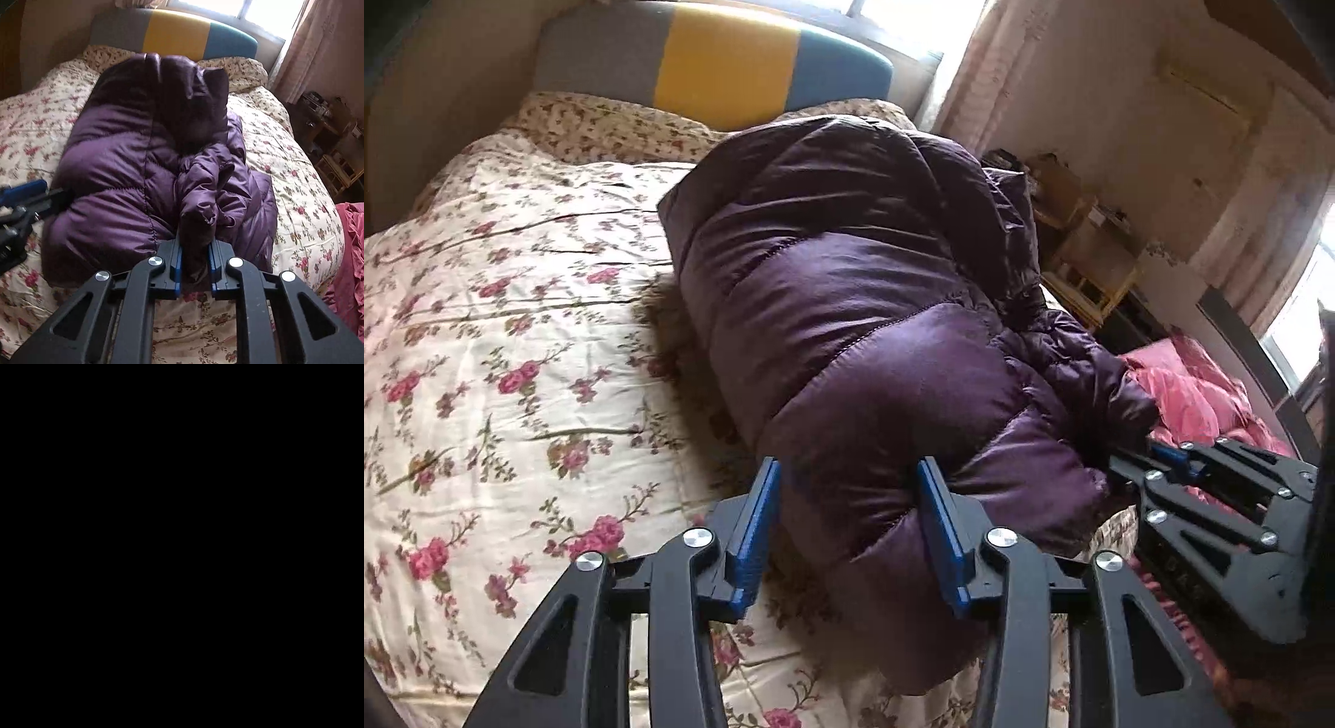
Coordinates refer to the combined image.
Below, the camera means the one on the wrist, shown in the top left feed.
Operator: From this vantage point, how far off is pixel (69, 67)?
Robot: Somewhere near 57.3 centimetres.
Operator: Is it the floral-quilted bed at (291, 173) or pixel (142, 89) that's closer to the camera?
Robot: That's pixel (142, 89).
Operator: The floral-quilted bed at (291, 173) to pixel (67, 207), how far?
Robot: roughly 43.6 centimetres
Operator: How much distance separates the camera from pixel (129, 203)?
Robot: Pixel (129, 203) sits about 12.0 centimetres away.
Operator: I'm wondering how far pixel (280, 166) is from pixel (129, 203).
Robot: Around 36.9 centimetres, point to point.
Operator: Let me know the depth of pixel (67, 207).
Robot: The depth is 11.6 centimetres.
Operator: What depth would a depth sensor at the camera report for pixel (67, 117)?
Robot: 31.0 centimetres, roughly.
